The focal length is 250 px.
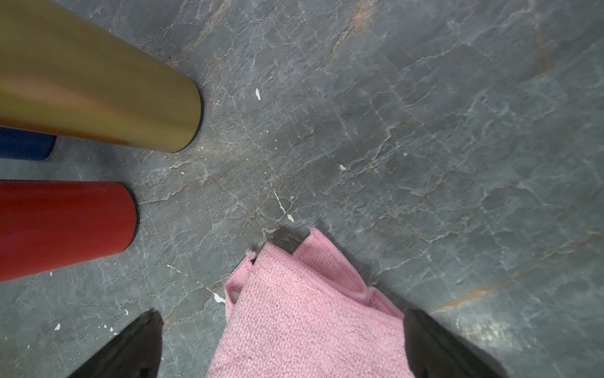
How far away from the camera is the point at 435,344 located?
78mm

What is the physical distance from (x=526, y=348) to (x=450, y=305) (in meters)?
0.036

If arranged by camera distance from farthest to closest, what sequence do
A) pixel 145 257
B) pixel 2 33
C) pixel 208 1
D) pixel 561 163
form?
pixel 145 257 → pixel 208 1 → pixel 561 163 → pixel 2 33

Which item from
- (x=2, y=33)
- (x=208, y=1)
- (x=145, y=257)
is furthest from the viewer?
(x=145, y=257)

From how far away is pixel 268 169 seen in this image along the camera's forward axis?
0.185m

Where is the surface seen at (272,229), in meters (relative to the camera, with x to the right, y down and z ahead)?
(-0.022, 0.027, 0.184)

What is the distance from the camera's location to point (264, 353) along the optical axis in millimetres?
160

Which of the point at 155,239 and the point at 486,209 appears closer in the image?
the point at 486,209

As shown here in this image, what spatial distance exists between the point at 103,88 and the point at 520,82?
22.3cm

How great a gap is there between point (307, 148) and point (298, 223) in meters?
0.049

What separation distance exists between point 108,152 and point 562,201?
0.342m

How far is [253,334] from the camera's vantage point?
161 millimetres

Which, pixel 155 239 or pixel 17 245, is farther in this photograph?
pixel 155 239

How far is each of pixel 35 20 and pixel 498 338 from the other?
0.262m

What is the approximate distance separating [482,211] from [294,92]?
132mm

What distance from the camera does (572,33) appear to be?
0.134m

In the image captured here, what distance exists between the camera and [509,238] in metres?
0.143

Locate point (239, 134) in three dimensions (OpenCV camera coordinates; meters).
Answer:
(-0.050, -0.039, 0.193)

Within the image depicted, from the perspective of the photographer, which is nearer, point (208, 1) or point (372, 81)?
point (372, 81)

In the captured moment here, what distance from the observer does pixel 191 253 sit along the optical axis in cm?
20.7

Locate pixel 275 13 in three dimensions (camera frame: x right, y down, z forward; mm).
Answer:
(-20, -122, 183)

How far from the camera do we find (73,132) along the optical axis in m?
0.136

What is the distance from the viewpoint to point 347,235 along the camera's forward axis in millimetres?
168
